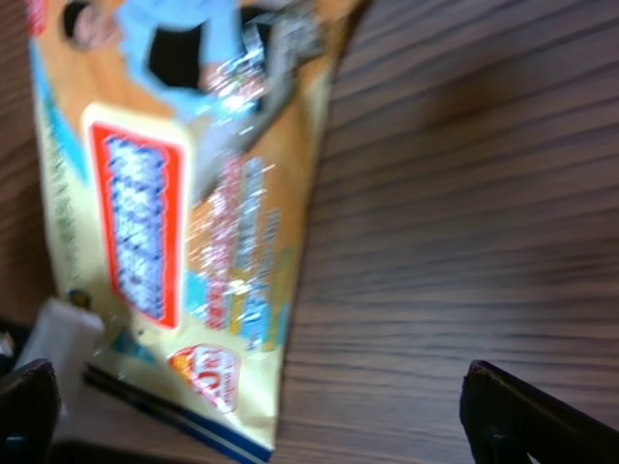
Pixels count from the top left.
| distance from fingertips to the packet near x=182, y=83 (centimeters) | 9.4 |
